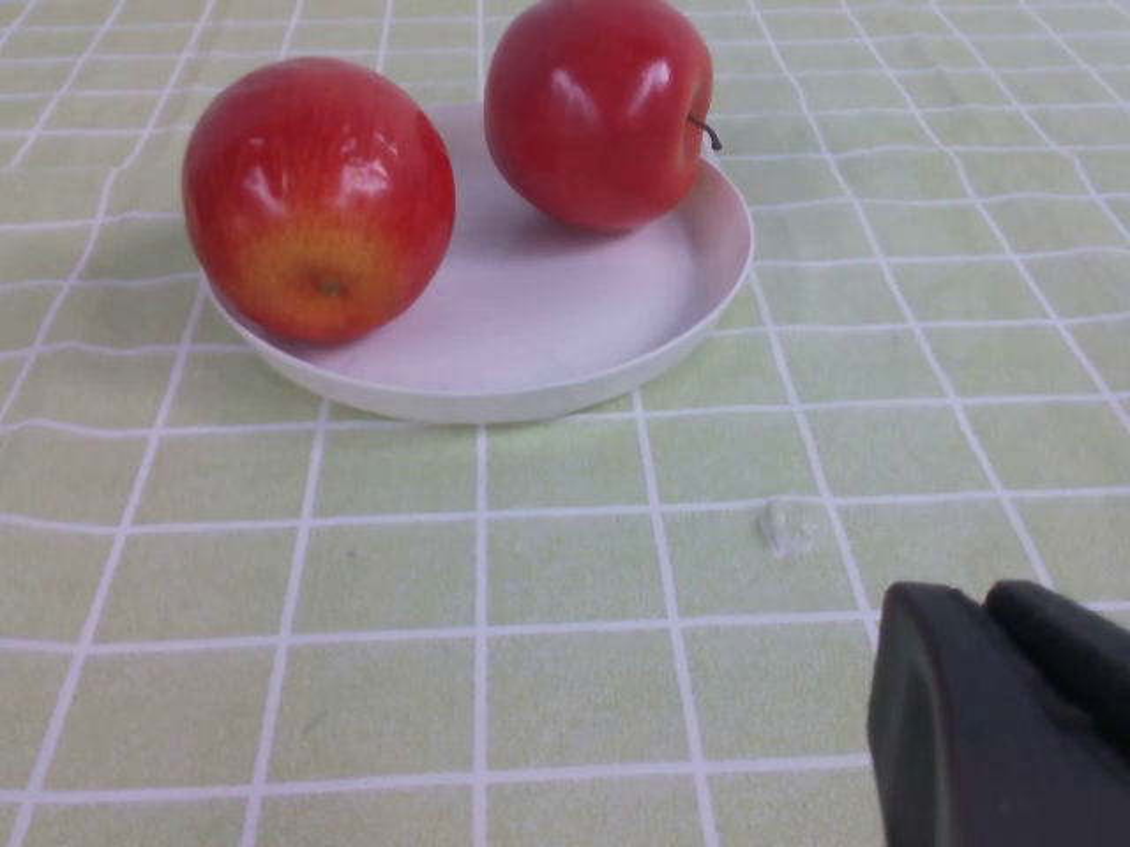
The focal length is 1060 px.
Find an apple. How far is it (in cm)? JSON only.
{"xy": [320, 177], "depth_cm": 29.7}
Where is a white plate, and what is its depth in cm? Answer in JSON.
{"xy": [542, 318], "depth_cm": 36.2}
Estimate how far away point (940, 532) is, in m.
0.293
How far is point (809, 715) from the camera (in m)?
0.251
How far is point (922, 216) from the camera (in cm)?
41.5
